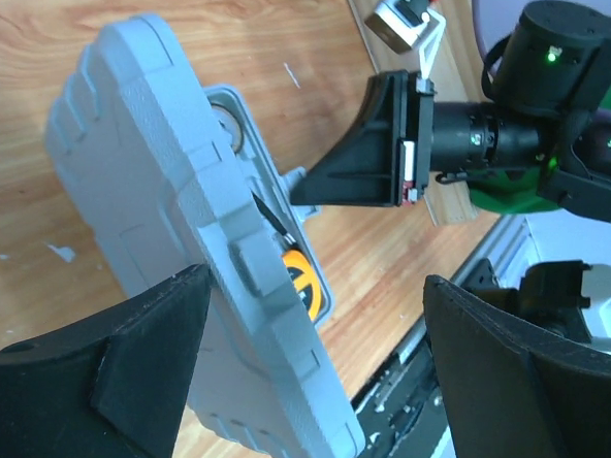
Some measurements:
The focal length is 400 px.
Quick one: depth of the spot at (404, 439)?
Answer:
15.9 inches.
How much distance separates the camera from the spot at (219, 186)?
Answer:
5.5 inches.
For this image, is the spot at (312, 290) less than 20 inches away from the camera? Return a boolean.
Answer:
True
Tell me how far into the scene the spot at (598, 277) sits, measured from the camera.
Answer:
15.8 inches.
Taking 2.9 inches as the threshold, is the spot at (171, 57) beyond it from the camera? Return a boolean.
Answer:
True
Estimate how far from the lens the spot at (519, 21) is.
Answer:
10.2 inches.
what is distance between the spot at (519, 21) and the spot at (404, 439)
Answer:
15.1 inches.
